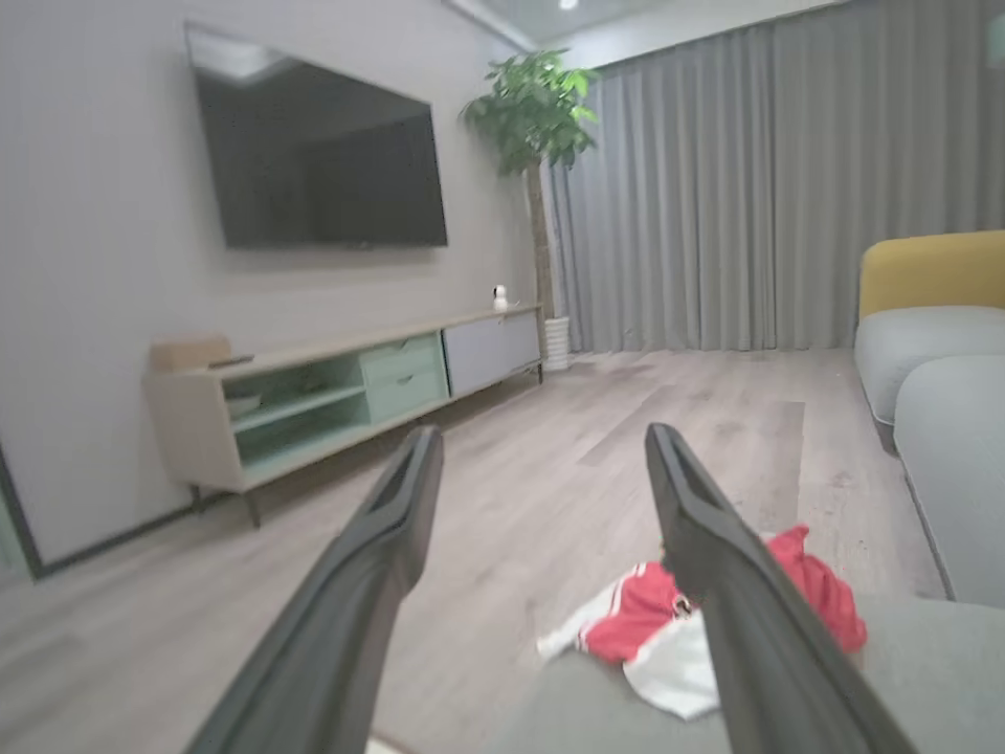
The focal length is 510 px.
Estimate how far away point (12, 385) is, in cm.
135.8
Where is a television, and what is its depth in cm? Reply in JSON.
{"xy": [319, 139], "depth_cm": 201.9}
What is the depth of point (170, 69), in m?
1.663
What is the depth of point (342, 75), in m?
2.104
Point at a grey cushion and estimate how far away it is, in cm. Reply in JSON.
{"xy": [906, 336], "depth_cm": 173.0}
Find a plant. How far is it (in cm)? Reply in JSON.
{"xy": [529, 116], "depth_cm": 308.4}
